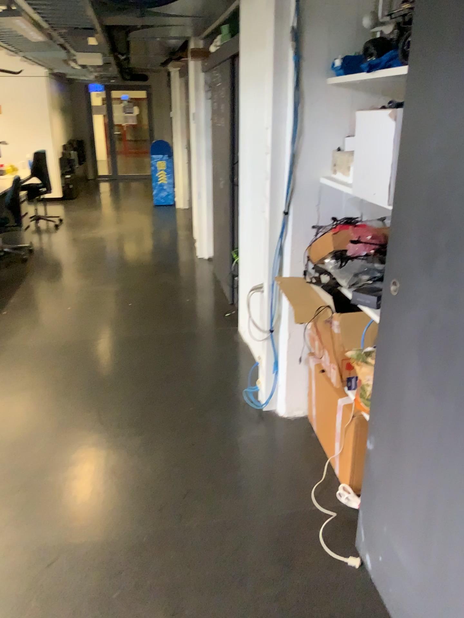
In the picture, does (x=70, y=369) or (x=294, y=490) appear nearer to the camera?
(x=294, y=490)

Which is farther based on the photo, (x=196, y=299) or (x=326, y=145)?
(x=196, y=299)

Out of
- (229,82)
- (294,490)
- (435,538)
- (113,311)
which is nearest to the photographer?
(435,538)

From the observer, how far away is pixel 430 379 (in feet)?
4.32

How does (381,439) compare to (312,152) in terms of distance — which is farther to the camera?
(312,152)

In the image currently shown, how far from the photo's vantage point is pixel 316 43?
2.16 metres

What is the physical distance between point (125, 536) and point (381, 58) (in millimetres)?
1964

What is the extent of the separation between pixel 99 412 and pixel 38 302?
1.93 meters

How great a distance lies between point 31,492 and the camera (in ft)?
7.23

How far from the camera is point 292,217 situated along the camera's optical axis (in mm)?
2408

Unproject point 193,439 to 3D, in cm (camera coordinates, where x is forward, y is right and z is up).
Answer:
(257, -19, -69)

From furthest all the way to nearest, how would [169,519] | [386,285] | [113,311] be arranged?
[113,311], [169,519], [386,285]

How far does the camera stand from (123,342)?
144 inches

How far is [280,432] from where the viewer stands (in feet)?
8.65

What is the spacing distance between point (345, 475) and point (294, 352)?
698 mm

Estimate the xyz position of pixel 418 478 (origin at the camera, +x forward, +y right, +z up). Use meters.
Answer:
(1.41, 0.51, -0.48)

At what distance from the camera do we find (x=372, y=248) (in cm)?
213

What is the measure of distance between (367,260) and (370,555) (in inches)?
42.7

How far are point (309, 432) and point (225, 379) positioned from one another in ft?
2.29

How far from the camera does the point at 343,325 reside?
2016mm

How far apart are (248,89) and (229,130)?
1517mm

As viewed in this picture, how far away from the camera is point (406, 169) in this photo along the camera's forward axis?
4.46 ft

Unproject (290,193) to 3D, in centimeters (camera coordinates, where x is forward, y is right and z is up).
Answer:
(239, 27, 51)
